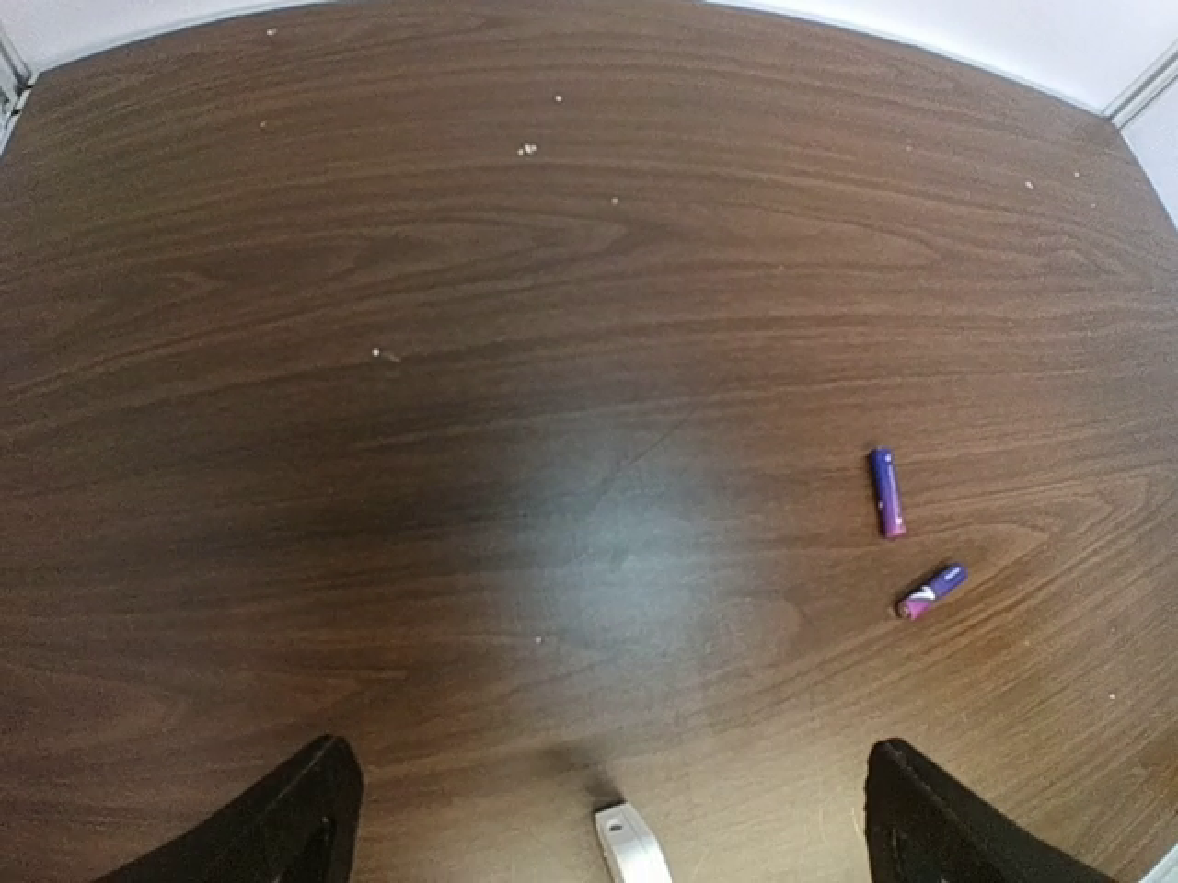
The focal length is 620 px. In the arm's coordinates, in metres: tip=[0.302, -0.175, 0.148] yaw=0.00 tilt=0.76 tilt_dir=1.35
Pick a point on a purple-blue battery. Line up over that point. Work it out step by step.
Purple-blue battery: at (880, 458)
Where the gripper would land: (537, 707)
Gap right in the image ≈ 0.160 m
Gap up in the image ≈ 0.109 m
Image right, in the arm's axes = (cos(yaw), sin(yaw)) = (cos(0.00), sin(0.00)) = (1.000, 0.000)
Image up, in the arm's axes = (-sin(yaw), cos(yaw)) = (0.000, 1.000)
Move = gap right · image right + gap up · image up = 0.160 · (1.000, 0.000) + 0.109 · (0.000, 1.000) = (0.160, 0.109) m
Goal = tip + move = (0.302, -0.175) + (0.160, 0.109) = (0.462, -0.066) m
Length of the move = √(0.160² + 0.109²) = 0.194 m
Lined up already (within 0.02 m)? 0.194 ≥ 0.02, so no
